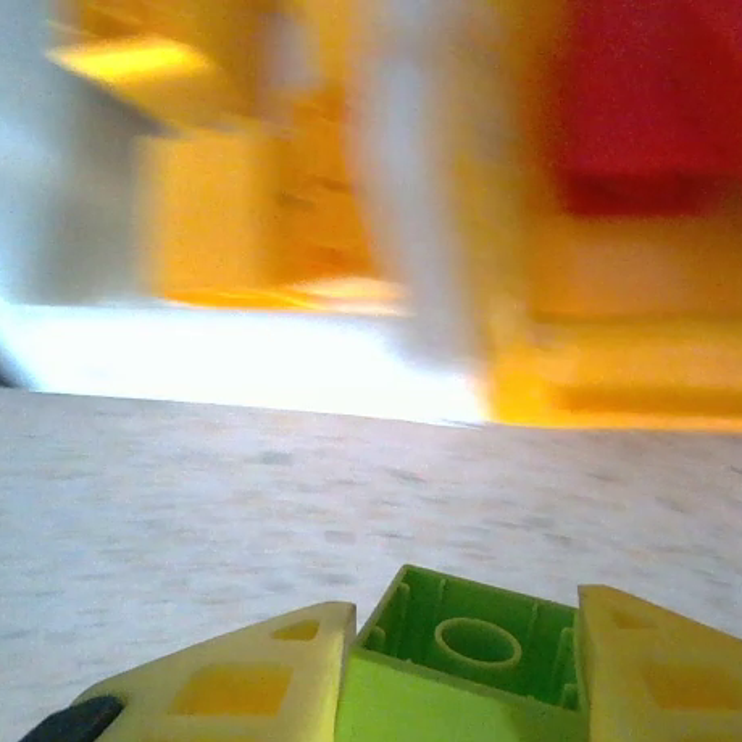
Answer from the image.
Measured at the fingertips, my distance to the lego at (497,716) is 1.5 centimetres.
